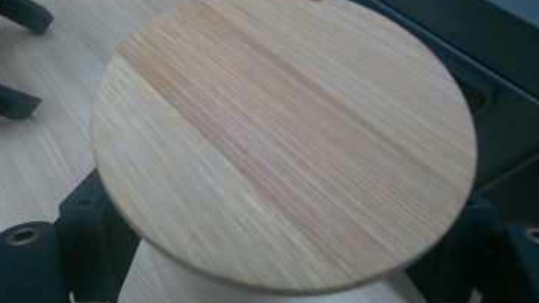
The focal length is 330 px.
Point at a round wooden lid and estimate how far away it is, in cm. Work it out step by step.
Position in the image: (285, 135)
Endpoints: (101, 85), (466, 195)
Size in the image = √((466 − 101)² + (195 − 85)²) = 381 px
Actual size ≈ 7.3 cm
Depth = focal length × actual size ÷ size in the image = 330 × 7.3 ÷ 381 = 6.3 cm
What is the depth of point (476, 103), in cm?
11.7
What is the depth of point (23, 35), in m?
0.26
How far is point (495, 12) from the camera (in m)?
0.10
